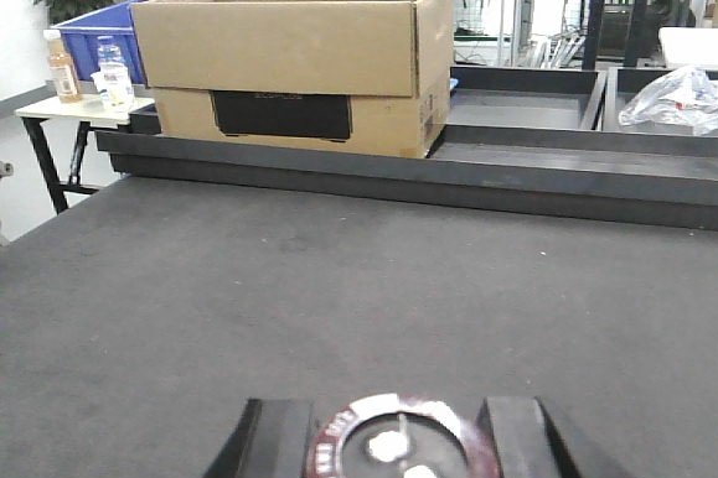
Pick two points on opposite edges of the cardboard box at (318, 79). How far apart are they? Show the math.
Actual span ≈ 51.6 cm
Edge pixels: (148, 79), (449, 79)
Span in pixels = 449 - 148 = 301 px
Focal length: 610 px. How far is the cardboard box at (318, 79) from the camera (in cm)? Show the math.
Depth = focal length × actual span / span in pixels = 610 × 51.6 / 301 = 104.6 cm
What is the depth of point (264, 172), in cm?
106.6
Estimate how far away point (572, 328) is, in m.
0.70
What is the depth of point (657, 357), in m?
0.66
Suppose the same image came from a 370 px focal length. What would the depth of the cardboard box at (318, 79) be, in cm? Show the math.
Depth = focal length × actual span / span in pixels = 370 × 51.6 / 301 = 63.4 cm
